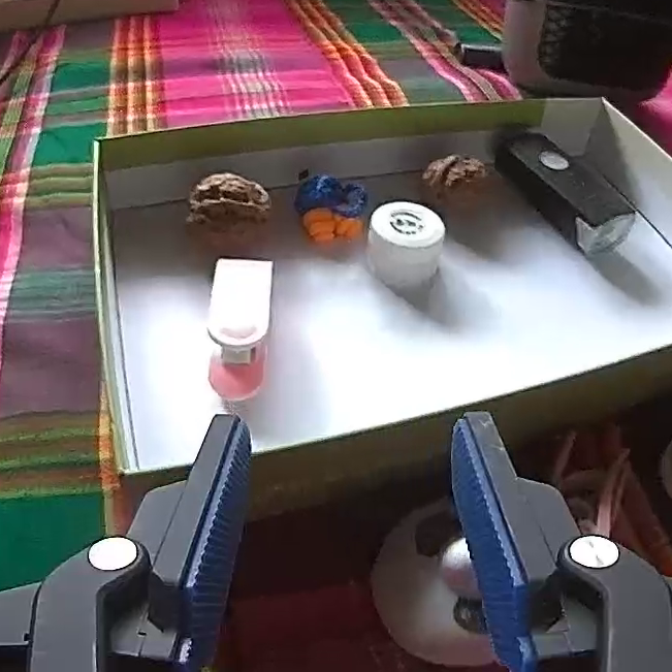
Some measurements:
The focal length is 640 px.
Suppose an object were set at the exact midpoint of the white cylinder located at (x=405, y=242) and the black torch. Would it show up left of the white cylinder located at (x=405, y=242) in the image?
Answer:
No.
Imagine looking back at the camera from the far side of the scene. Would the white cylinder located at (x=405, y=242) be on your right or left compared to the pink clip?
Answer:
Left.
Suppose this picture is shown in an ordinary, unmirrored preview. Does the pink clip appear on the right or left side of the black torch?
Answer:
Left.
In top-left-origin pixel coordinates, is the y of the black torch minus the y of the pink clip negative or positive?
Answer:
Negative.
